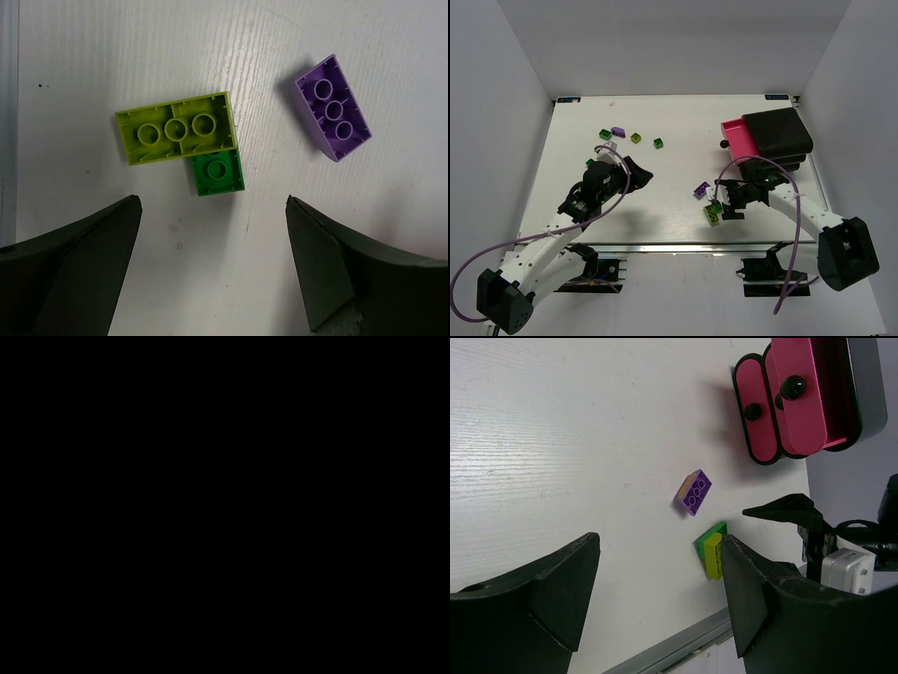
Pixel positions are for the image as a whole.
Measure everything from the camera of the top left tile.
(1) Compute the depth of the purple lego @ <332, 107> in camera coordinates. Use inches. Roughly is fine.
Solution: Roughly 7in.
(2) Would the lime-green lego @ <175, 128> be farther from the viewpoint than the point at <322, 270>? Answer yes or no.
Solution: Yes.
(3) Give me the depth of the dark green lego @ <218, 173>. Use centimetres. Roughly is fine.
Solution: Roughly 18cm.
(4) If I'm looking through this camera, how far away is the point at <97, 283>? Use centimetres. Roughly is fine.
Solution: Roughly 10cm.
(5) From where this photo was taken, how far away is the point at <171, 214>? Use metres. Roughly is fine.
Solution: Roughly 0.19m.
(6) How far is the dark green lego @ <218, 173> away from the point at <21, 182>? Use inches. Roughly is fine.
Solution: Roughly 5in.
